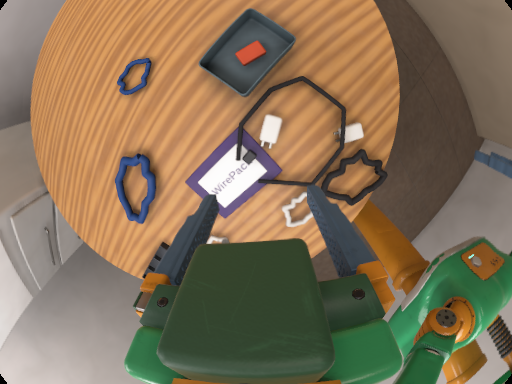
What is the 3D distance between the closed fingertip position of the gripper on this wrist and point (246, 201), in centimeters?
26.4

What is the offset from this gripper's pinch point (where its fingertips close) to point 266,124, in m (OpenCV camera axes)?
(0.014, -0.133, 0.174)

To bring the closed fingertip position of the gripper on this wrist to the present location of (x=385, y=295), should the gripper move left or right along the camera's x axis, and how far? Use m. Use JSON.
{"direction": "right", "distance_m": 0.046}

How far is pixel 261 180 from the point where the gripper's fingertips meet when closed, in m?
0.23

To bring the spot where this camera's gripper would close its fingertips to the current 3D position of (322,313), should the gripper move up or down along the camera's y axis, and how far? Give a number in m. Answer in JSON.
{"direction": "down", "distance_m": 0.017}

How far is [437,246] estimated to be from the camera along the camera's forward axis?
1.10 m

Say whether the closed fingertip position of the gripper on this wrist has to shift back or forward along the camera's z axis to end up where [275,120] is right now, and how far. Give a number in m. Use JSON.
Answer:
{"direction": "forward", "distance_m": 0.170}

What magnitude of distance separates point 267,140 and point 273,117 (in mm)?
46

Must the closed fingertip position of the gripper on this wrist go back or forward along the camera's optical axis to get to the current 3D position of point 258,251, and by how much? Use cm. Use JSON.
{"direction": "back", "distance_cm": 12.3}

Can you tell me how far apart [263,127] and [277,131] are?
0.091 feet

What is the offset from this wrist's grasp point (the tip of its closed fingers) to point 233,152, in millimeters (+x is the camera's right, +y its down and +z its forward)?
(-51, -86, 208)

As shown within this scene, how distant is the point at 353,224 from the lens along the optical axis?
4.270 ft

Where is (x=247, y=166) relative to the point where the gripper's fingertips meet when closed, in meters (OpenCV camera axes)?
(-0.023, -0.058, 0.220)

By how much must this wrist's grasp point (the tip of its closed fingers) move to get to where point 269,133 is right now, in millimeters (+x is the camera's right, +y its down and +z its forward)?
(20, -117, 181)

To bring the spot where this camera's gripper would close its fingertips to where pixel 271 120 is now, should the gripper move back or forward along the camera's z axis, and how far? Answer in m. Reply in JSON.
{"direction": "forward", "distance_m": 0.170}

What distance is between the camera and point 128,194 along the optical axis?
0.43m

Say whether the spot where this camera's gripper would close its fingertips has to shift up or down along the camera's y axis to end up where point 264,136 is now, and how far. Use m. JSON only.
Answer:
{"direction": "up", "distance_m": 0.112}

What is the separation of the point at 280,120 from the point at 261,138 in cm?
5.1

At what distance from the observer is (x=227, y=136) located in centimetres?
37.1

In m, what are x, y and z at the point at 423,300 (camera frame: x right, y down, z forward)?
(0.359, 0.232, 0.243)
